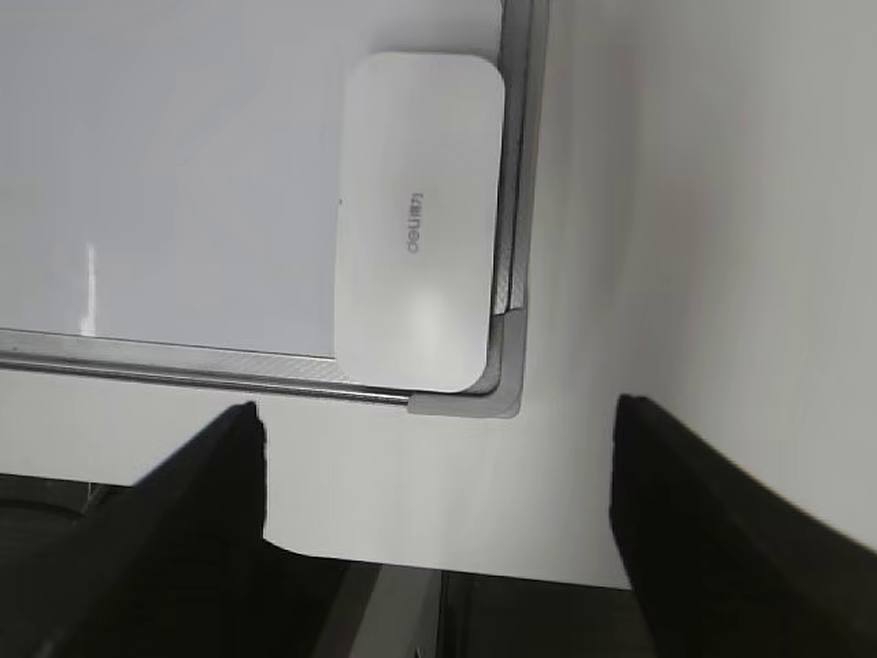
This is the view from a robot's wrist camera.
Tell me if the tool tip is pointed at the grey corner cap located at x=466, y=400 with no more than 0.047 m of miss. Nope
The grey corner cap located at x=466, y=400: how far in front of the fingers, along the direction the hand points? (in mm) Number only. 149
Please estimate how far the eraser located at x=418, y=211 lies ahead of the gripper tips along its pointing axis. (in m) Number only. 0.172
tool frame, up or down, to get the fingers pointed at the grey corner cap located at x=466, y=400 down
